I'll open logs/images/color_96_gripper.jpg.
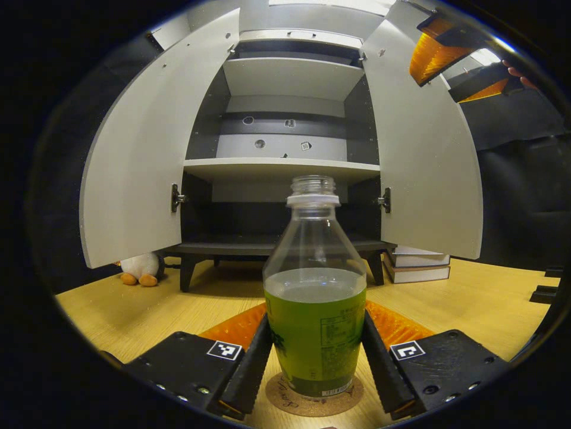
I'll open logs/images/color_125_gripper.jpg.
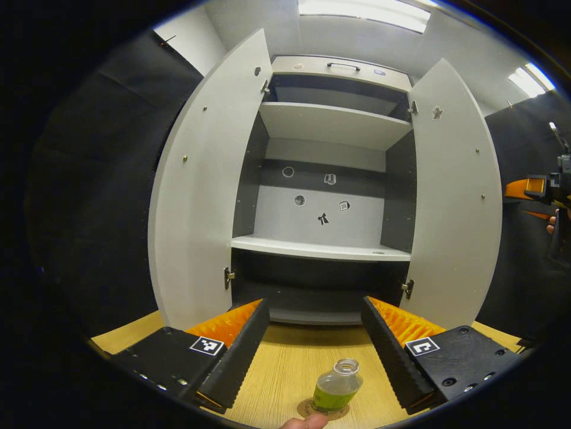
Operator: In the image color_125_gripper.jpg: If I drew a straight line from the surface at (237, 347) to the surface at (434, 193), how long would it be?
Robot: About 45.1 cm, straight-line.
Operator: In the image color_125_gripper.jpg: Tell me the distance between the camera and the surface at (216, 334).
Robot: Its depth is about 8.8 cm.
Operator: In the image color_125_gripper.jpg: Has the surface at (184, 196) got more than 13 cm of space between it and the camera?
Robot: Yep.
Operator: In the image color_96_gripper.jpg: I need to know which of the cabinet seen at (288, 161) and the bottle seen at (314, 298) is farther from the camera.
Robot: The cabinet lies farther out.
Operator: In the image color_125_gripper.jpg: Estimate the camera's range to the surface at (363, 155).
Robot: Somewhere near 64.8 cm.
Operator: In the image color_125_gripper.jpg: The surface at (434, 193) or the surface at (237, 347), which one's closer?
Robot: That's the surface at (237, 347).
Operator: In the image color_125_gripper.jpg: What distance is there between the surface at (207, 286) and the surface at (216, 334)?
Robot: Around 25.8 cm, point to point.
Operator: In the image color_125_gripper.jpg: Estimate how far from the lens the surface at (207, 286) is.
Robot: 31.3 cm from the camera.
